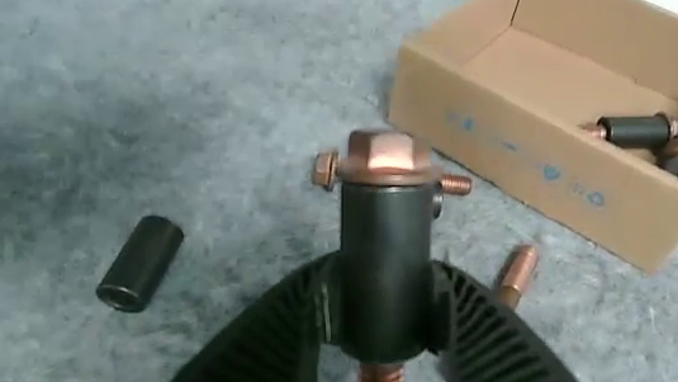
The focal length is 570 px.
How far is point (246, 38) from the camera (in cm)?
34.5
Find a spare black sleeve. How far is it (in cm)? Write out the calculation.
Position in the image: (140, 260)
Edges: (114, 309), (169, 221)
Size in the image = √((169 - 114)² + (309 - 221)²) = 104 px
Real size ≈ 3.7 cm
Distance = focal length × real size / size in the image = 570 × 3.7 / 104 = 20.3 cm
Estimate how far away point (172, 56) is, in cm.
32.2
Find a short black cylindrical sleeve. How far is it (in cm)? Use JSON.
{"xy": [383, 250], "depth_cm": 10.7}
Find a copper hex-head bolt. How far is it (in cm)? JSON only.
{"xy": [383, 155], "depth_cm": 10.4}
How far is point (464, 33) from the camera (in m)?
0.33
